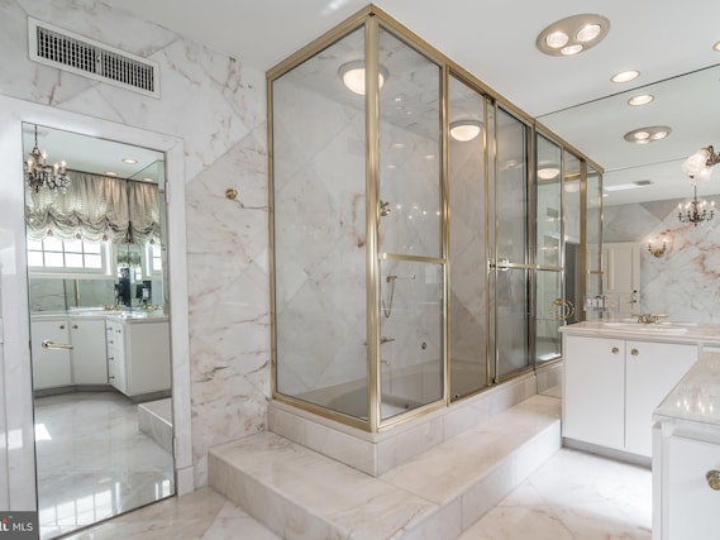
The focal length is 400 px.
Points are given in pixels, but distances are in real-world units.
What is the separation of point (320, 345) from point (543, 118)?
2718mm

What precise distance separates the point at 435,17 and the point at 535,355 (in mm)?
2826

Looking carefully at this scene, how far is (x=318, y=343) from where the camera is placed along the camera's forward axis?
2753 millimetres

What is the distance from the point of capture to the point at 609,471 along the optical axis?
2548 millimetres

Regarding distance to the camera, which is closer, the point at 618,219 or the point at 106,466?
the point at 106,466

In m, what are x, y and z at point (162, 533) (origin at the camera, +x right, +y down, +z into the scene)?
(-0.96, 1.28, 1.91)

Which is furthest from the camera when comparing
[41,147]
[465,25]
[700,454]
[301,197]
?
[301,197]

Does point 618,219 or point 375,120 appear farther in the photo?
point 618,219

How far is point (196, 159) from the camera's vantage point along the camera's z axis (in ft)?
7.82

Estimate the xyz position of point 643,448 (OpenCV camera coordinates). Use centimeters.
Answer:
(178, 112, 250)

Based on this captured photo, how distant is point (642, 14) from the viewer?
83.6 inches

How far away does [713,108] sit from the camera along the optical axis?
258 centimetres

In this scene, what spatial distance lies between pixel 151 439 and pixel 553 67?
3.50 m

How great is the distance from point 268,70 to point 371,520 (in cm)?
273

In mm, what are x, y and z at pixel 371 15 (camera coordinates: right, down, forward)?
(59, -1338, 2083)

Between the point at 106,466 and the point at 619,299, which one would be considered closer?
the point at 106,466

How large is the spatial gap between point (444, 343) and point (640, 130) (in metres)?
2.16

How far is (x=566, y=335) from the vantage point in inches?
110

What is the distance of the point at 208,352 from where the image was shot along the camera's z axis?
7.92 feet

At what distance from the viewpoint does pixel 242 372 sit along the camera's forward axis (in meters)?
2.58

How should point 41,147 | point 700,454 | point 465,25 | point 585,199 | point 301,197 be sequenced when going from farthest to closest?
point 585,199
point 301,197
point 465,25
point 41,147
point 700,454

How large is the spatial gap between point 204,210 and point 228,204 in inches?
6.7

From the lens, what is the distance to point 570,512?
2089 millimetres
